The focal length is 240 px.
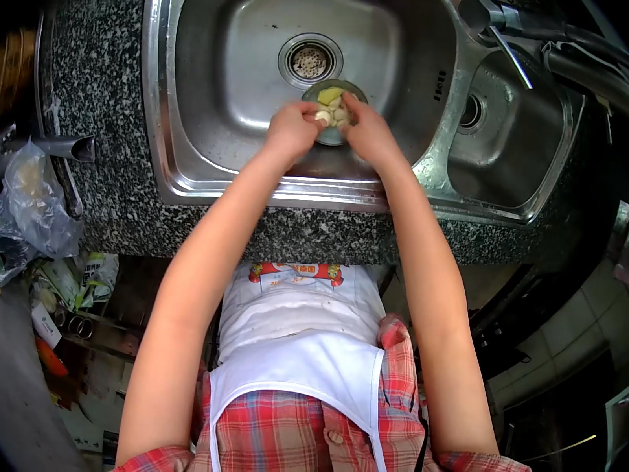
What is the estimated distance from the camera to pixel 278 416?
0.144 meters

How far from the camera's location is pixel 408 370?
218 mm

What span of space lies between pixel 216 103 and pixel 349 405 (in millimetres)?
439

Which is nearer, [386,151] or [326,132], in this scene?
[386,151]

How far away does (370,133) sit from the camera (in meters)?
0.282

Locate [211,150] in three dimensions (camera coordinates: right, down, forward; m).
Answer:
(-0.140, -0.118, 0.294)

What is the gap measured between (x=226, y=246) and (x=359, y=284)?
0.296 meters

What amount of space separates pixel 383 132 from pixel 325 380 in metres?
0.281

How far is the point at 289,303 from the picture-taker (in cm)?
38.9

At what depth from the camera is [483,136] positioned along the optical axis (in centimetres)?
42.6

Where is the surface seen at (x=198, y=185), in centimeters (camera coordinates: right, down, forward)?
(-15.1, -6.7, 28.7)

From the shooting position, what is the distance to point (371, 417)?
158 mm

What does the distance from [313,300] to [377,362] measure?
0.597ft

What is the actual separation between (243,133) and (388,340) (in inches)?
15.35

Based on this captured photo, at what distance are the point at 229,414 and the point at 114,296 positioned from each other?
92.6cm

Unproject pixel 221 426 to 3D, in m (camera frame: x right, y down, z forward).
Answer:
(-0.074, 0.151, 0.138)

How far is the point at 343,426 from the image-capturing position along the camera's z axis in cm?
13.7

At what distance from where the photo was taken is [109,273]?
75.2cm

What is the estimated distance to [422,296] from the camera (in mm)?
252
